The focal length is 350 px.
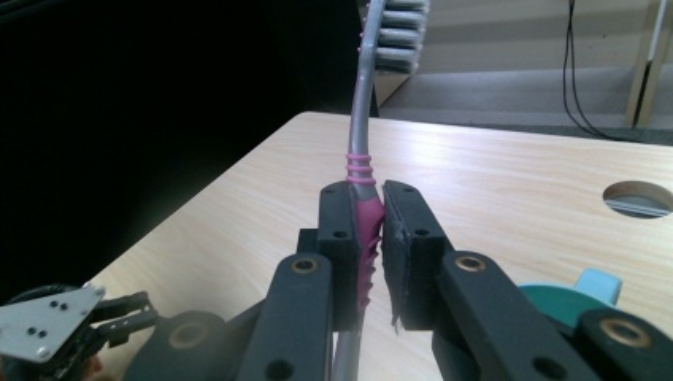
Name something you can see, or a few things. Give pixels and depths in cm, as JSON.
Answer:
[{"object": "teal cup", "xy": [565, 302], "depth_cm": 17.4}]

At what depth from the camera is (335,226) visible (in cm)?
7.9

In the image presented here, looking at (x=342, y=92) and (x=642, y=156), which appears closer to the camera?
(x=642, y=156)

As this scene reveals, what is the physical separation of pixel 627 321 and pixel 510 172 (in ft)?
1.221

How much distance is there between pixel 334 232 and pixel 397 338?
0.244 m

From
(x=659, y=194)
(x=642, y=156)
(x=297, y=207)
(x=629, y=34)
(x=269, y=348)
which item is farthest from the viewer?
(x=629, y=34)

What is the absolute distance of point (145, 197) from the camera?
1038 mm

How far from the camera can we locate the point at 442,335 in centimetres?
7.5

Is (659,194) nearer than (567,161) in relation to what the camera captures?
Yes

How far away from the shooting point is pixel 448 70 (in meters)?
1.640

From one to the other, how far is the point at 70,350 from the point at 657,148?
0.574 meters

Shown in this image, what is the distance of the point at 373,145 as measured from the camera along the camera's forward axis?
1.747 feet

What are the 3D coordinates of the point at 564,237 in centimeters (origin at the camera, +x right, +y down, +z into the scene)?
(20.5, 4.3, 30.8)

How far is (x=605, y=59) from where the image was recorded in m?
1.265

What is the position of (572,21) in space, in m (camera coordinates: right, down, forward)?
(0.855, -0.611, 1.238)

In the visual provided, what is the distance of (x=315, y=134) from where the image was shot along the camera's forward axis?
625 millimetres

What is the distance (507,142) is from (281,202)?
1.015ft

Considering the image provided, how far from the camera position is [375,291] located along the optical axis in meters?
0.329
